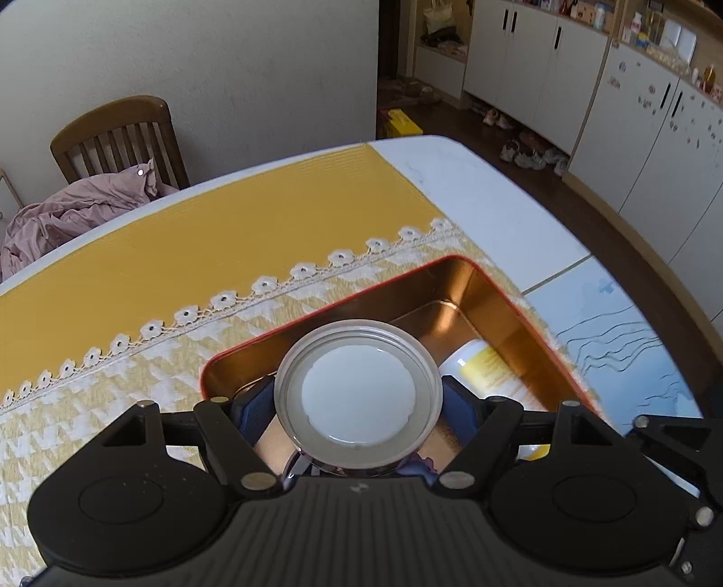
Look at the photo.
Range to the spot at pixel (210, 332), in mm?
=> Close to 248 mm.
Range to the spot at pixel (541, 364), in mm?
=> Close to 182 mm.
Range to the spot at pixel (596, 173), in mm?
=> Close to 1421 mm.
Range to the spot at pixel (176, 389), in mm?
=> Close to 220 mm.
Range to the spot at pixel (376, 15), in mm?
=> Close to 796 mm.
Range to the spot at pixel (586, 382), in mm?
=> Close to 221 mm.
